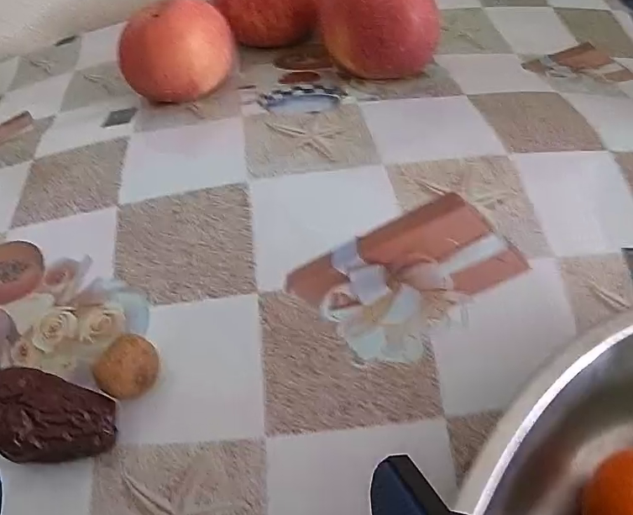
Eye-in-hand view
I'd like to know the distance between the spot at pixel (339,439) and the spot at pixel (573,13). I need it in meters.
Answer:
About 0.392 meters
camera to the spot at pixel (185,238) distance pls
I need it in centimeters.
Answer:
About 23.0 centimeters
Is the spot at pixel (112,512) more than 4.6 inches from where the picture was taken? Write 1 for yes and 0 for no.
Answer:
1
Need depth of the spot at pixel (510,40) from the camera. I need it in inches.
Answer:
About 13.5 inches
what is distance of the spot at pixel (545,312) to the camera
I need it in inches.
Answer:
About 7.9 inches
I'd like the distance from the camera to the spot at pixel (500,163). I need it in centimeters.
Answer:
About 24.5 centimeters
